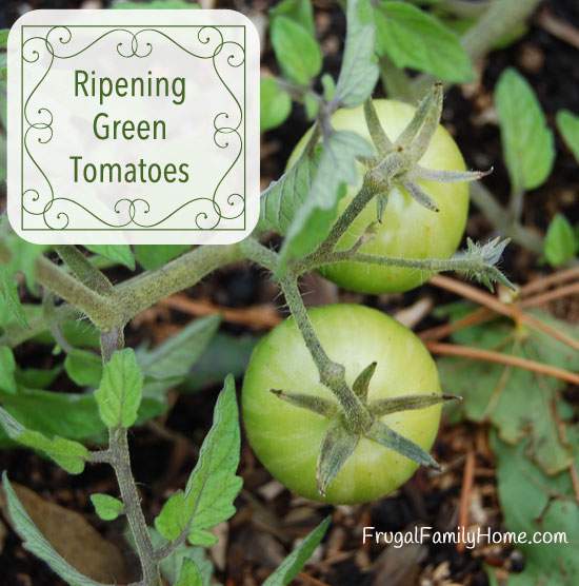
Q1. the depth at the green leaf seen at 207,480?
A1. about 40.3 centimetres

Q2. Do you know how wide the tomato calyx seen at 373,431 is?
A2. about 5.4 centimetres

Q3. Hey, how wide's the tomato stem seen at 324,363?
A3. about 0.4 centimetres

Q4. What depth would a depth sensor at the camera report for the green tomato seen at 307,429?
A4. about 43.4 centimetres

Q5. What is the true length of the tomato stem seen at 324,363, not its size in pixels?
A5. about 5.0 centimetres

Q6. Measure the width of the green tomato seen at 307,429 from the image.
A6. about 6.1 centimetres

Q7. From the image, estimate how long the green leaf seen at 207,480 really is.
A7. about 4.6 centimetres

